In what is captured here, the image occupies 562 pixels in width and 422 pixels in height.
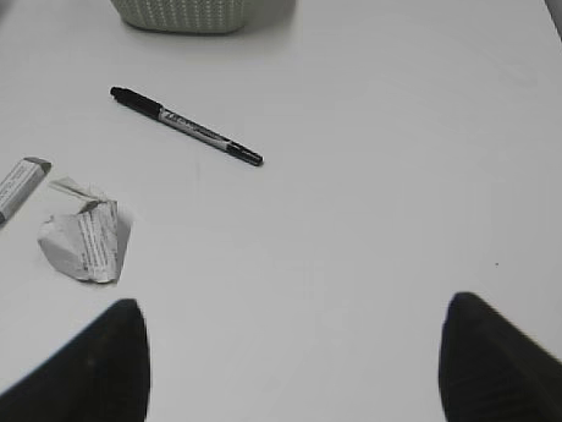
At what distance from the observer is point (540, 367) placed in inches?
3.48

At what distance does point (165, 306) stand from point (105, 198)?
0.282 ft

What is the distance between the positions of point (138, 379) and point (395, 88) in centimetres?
43.6

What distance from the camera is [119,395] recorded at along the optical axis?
0.102 metres

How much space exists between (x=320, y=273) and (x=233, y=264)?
5.7cm

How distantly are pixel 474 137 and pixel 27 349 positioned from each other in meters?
0.353

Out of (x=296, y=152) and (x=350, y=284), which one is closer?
(x=350, y=284)

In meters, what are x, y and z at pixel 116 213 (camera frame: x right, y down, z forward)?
(-0.113, 0.002, 0.418)

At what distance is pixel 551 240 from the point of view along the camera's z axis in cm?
41.5

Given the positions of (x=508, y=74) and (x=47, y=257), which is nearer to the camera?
(x=47, y=257)

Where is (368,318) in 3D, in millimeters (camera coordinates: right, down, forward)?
(55, 67, 373)

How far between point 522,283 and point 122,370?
34.5 centimetres

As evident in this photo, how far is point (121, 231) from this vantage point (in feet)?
1.346

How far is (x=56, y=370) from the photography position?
0.299ft

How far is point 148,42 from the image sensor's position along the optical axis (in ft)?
1.755

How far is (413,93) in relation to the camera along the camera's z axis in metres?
0.506

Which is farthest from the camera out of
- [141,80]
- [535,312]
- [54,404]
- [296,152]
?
[141,80]

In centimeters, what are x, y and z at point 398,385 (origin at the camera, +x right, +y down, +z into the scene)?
(6.9, 10.2, 34.7)

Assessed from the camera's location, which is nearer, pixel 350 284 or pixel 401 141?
pixel 350 284

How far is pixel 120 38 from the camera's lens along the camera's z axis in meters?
0.537

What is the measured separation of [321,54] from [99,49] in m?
0.192

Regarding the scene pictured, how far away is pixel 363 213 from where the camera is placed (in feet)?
1.393

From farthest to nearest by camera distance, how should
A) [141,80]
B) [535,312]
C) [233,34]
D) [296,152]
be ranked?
[233,34]
[141,80]
[296,152]
[535,312]
